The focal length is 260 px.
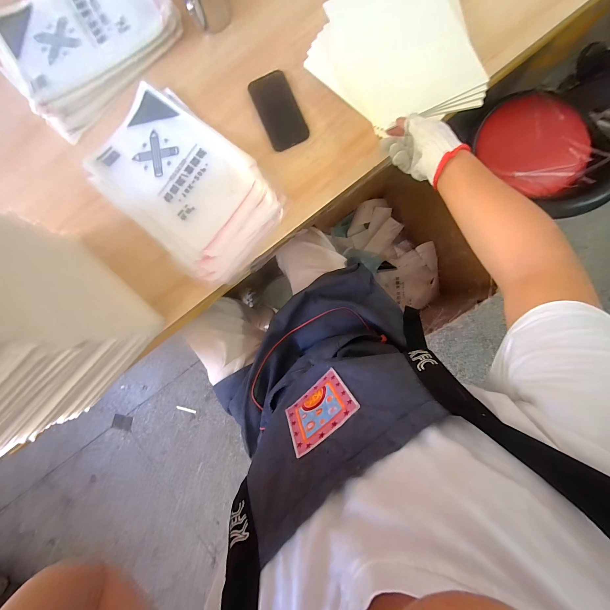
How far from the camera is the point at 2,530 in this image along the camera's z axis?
1205mm

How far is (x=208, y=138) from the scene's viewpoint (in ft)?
1.667

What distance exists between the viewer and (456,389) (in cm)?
22.4

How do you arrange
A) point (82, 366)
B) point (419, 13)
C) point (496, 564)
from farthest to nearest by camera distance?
point (419, 13) → point (82, 366) → point (496, 564)

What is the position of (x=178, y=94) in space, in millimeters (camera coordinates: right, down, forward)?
(-244, -407, 508)

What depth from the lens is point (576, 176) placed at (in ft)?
2.252

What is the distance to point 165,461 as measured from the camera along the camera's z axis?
1.279m

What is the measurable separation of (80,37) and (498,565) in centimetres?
90.0

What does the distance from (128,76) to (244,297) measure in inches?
26.52

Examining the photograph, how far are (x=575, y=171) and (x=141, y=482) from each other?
6.611 feet

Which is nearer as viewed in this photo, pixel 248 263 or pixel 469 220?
pixel 469 220

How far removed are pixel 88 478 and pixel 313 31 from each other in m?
1.897

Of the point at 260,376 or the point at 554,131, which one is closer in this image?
the point at 260,376

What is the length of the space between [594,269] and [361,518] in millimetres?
1683

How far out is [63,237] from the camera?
1.480 ft

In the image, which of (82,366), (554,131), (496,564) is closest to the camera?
(496,564)

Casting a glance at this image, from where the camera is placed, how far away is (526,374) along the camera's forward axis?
0.692ft

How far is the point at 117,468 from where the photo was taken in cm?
127.9

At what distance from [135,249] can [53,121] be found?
28.2cm

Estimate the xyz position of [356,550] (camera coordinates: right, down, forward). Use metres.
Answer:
(0.033, 0.158, 0.169)

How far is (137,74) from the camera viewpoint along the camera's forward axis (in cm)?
50.5

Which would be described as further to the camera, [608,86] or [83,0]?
[608,86]

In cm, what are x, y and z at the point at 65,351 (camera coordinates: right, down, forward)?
(-25.8, 5.0, 28.3)
